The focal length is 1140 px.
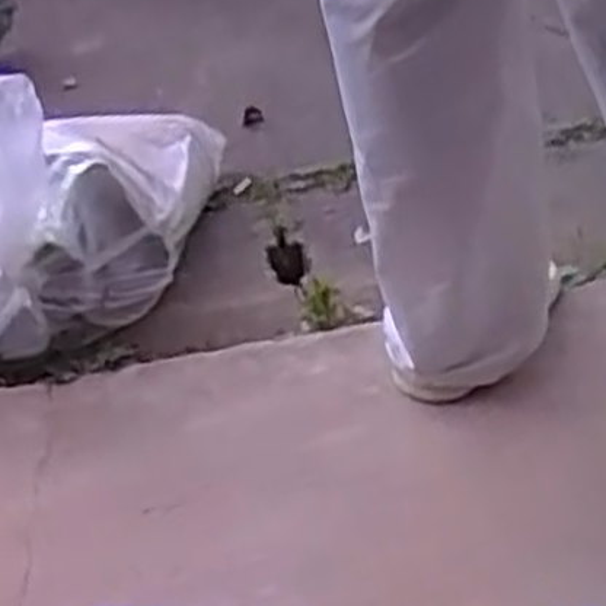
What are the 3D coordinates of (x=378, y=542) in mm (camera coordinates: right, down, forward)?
(72, 228, 1075)

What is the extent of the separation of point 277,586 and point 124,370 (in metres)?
0.395

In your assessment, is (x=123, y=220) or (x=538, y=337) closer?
(x=538, y=337)

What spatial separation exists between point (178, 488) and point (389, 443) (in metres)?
0.231

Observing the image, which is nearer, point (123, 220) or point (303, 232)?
point (123, 220)

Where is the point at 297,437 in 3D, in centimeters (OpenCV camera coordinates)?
(-0.5, 14.3, 120.6)

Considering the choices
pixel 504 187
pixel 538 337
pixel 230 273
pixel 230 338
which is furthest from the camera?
pixel 230 273

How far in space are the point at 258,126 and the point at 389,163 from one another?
0.825m

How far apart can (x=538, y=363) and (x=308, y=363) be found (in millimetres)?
259

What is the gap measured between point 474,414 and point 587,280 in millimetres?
290

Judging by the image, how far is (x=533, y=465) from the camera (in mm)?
1139

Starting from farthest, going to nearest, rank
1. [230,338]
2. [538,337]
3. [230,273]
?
[230,273] → [230,338] → [538,337]

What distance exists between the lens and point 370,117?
3.721 feet

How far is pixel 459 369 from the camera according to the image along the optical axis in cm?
122.4

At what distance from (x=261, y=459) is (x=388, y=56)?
0.415 metres

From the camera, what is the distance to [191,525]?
1.087 m

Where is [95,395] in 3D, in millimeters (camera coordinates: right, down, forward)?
(-234, 105, 1286)

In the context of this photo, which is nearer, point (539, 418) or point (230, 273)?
point (539, 418)

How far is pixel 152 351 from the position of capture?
136.7 cm

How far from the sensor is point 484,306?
1.179 meters

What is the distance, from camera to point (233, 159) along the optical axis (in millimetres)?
1927

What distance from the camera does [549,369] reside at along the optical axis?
1264 millimetres

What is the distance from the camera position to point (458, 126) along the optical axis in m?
1.050
